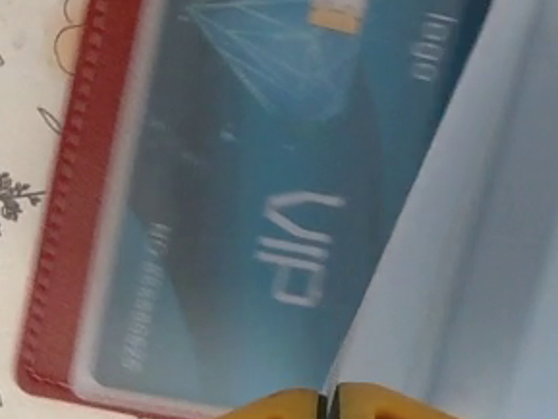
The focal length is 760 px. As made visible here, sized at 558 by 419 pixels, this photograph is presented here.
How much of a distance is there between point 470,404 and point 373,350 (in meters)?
0.023

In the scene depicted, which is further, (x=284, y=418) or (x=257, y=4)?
(x=257, y=4)

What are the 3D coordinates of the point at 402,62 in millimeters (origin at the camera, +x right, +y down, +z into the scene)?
(22, -26, 133)

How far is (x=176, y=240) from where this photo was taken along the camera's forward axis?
5.55 inches

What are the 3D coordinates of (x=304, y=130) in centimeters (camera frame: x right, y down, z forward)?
(0.5, -1.4, 13.6)

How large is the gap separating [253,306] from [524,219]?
0.052 metres

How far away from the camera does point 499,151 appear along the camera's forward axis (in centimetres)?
13.5

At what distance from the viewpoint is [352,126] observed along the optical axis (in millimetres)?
135

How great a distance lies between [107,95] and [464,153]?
0.065 metres

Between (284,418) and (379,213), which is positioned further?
(379,213)

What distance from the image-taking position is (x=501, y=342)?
0.142 meters

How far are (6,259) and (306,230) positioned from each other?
2.21 inches

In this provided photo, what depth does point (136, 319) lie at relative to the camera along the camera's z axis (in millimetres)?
146

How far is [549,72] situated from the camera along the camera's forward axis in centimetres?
13.3

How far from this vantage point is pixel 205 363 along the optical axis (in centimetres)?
14.5

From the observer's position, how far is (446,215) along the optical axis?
5.41 inches

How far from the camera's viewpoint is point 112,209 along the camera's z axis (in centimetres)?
14.1

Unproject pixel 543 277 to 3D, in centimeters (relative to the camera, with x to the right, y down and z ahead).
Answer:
(4.9, 1.2, 13.8)

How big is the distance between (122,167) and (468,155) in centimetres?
6.2

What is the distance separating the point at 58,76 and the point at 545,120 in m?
0.088
